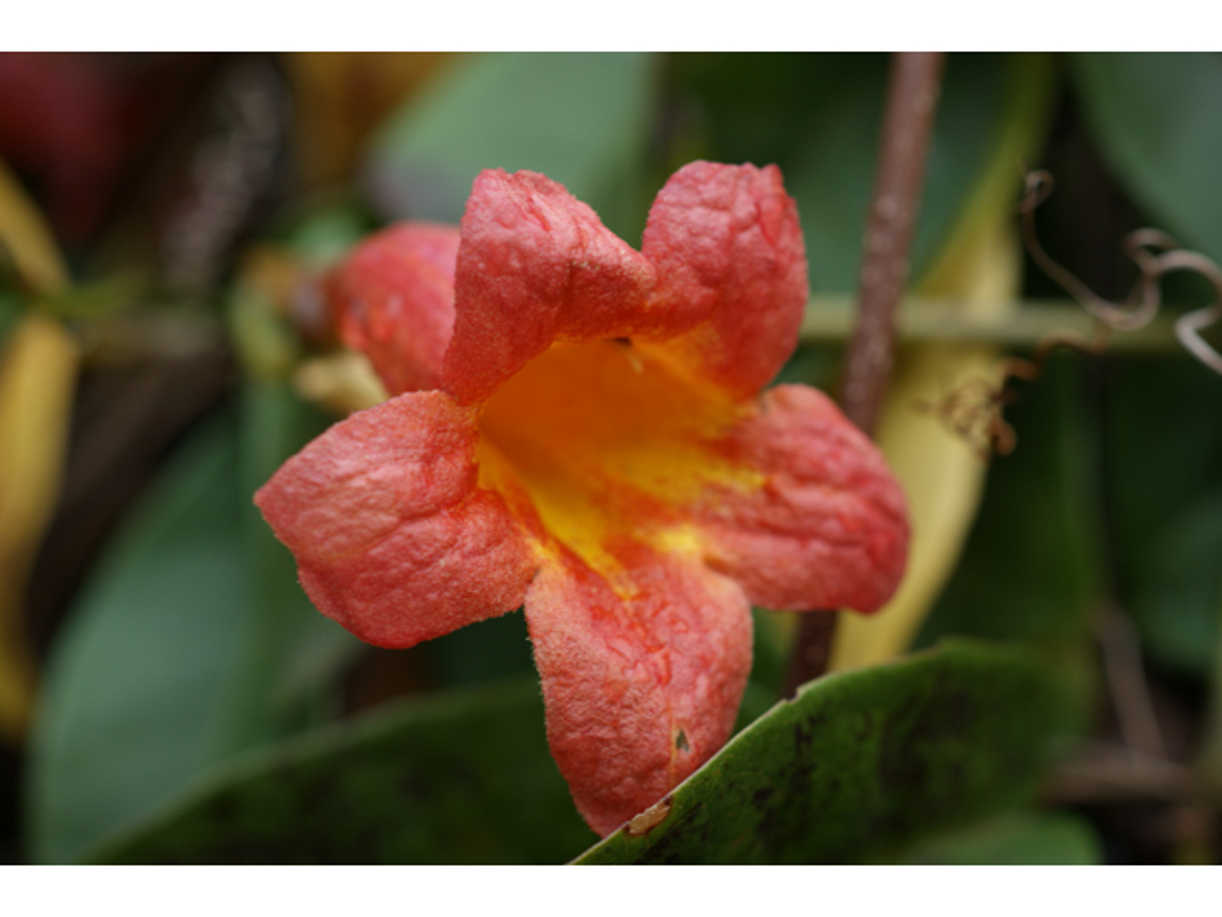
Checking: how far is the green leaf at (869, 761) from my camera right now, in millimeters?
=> 94 mm
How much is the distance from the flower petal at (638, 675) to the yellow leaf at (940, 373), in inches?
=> 2.1 in
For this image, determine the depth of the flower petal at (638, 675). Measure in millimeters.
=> 81 mm
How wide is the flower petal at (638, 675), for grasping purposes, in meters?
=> 0.014 m
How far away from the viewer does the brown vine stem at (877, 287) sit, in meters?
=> 0.101 m
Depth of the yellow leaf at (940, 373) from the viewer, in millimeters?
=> 126 mm
